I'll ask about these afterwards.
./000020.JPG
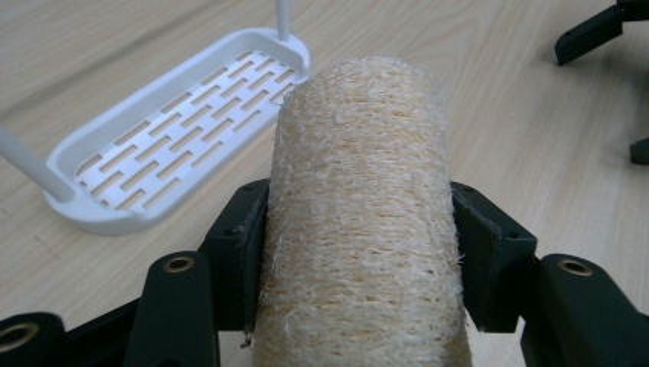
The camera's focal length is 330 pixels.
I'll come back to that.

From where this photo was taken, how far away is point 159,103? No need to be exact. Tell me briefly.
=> 199mm, roughly.
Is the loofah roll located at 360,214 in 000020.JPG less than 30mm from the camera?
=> no
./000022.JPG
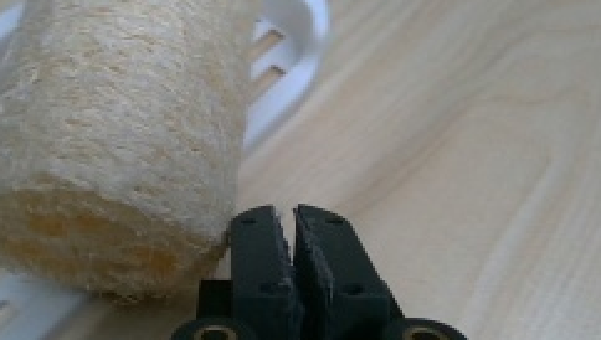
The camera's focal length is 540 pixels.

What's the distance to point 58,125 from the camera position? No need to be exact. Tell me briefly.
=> 86mm.
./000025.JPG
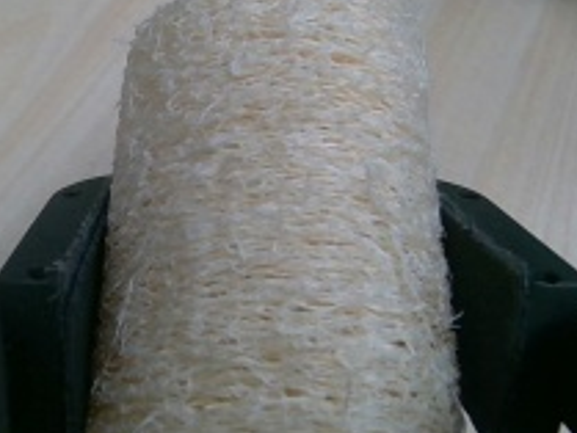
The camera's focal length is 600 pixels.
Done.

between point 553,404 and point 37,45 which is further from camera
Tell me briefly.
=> Looks like point 37,45.
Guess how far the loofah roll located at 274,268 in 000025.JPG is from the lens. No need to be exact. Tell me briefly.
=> Around 59mm.
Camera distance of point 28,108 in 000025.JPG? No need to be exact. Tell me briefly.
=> Somewhere near 153mm.
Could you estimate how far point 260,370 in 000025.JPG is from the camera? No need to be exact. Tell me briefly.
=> Close to 55mm.
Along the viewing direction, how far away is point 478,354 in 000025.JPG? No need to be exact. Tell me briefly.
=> Depth: 77mm.
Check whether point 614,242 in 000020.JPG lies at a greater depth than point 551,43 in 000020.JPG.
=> no
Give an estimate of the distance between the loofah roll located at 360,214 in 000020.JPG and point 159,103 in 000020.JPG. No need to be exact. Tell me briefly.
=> roughly 183mm
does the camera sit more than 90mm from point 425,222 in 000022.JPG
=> yes
